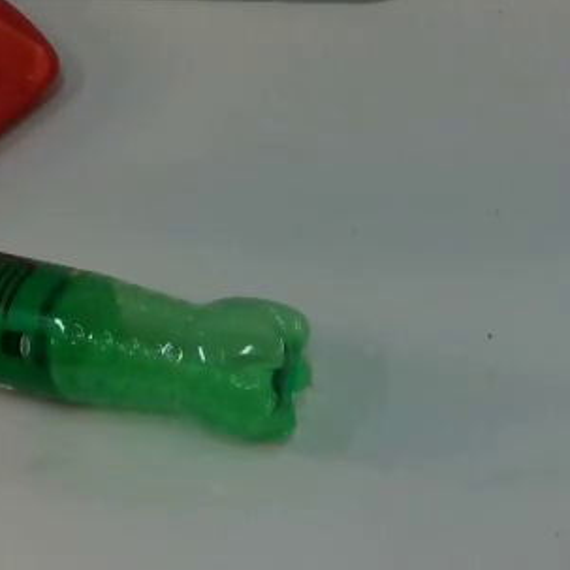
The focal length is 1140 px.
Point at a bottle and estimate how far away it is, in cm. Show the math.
Location: (70, 335)
Opposite edges: (35, 392), (61, 265)
Size in the image = √((61 − 35)² + (392 − 265)²) = 130 px
True size ≈ 5.5 cm
Depth = focal length × true size ÷ size in the image = 1140 × 5.5 ÷ 130 = 48.2 cm
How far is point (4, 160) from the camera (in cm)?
62.9
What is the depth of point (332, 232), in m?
0.58
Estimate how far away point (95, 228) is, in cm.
58.9
